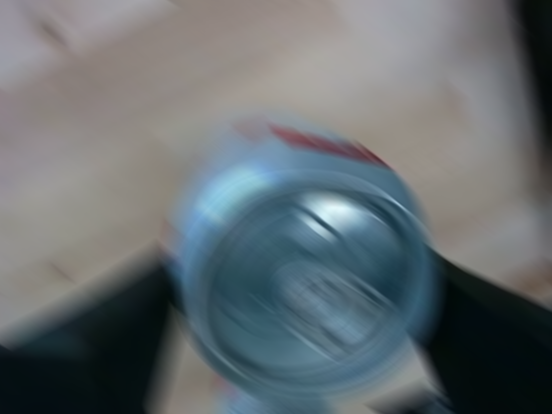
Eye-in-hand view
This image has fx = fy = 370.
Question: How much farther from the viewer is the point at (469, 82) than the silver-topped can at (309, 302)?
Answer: The difference in camera distance, the point at (469, 82) minus the silver-topped can at (309, 302), is 112 millimetres.

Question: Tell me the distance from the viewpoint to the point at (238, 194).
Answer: The scene depth at the point at (238, 194) is 78 millimetres.

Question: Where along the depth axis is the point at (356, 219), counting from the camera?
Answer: The image puts the point at (356, 219) at a depth of 82 millimetres.

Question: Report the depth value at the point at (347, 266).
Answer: From where the picture was taken, the point at (347, 266) is about 84 millimetres away.

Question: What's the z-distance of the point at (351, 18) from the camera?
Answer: The point at (351, 18) sits 180 millimetres from the camera.

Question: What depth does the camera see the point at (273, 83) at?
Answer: The point at (273, 83) is at a depth of 182 millimetres.

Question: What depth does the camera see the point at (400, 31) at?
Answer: The camera is separated from the point at (400, 31) by 185 millimetres.

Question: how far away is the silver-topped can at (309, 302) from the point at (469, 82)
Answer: Between the point at (469, 82) and the silver-topped can at (309, 302), the distance is 169 millimetres.

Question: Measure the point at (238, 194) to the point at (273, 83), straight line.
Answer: As the crow flies, the point at (238, 194) to the point at (273, 83) is 119 millimetres.

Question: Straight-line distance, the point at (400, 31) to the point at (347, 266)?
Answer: The vector from the point at (400, 31) to the point at (347, 266) has a length of 148 millimetres.

